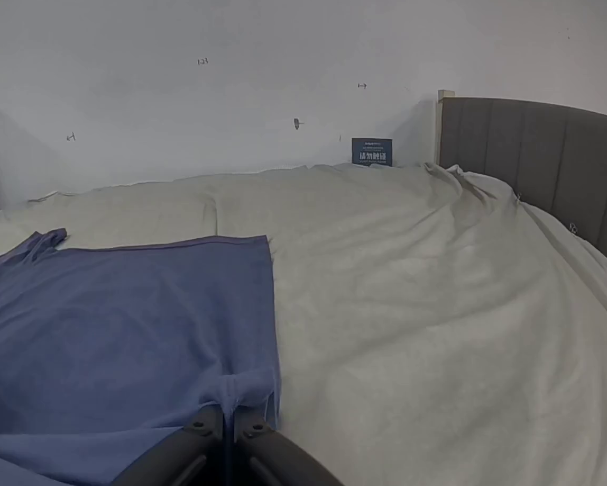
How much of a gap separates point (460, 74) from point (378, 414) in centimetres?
141.4

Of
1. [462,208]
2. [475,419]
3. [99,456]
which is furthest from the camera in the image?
[462,208]

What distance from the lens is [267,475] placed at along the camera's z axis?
0.06 metres

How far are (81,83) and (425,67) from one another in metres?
1.43

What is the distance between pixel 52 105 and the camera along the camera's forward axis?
0.92 meters

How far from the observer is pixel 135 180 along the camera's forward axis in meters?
1.12

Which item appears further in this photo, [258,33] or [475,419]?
[258,33]

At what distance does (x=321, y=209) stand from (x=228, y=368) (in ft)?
1.42

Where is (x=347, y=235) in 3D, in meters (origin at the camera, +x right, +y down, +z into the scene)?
(0.076, -0.014, 0.515)

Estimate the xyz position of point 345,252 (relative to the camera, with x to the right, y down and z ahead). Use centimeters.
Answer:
(6.5, 1.4, 46.0)

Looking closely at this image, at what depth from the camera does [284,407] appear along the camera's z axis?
21.4 cm

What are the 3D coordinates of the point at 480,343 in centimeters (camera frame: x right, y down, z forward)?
(19.4, 9.8, 27.9)

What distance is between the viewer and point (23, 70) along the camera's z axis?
811 millimetres

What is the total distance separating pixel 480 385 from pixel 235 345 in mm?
242

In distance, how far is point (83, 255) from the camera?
1.391ft

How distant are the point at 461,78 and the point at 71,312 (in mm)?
1537

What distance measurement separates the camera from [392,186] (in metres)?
0.80

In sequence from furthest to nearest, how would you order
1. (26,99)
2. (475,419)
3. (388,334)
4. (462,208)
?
(26,99) → (462,208) → (388,334) → (475,419)

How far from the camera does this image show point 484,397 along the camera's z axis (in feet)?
0.73

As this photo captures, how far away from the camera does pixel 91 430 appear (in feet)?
0.54

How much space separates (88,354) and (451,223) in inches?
24.28

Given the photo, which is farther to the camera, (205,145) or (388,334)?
(205,145)

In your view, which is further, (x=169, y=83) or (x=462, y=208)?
(x=169, y=83)
